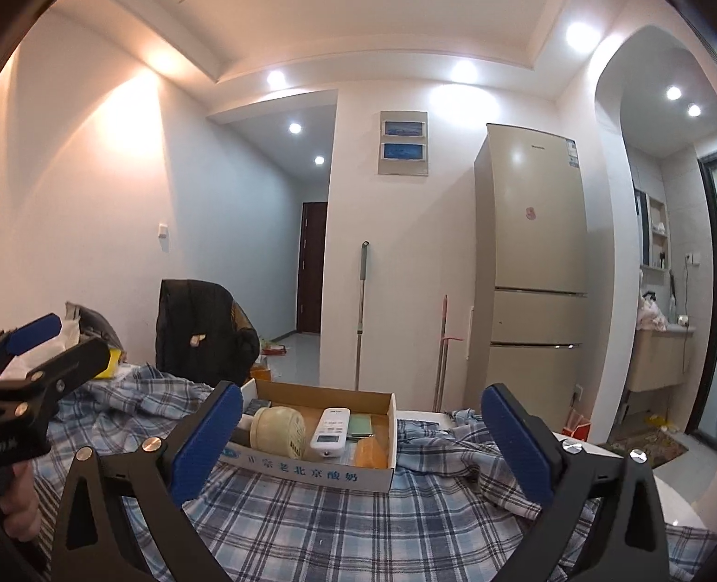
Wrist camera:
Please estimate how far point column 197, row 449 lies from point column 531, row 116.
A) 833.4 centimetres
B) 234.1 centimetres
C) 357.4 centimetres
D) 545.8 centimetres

B

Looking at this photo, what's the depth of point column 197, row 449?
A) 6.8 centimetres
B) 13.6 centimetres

A

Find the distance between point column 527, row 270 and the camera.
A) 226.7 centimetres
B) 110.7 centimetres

B

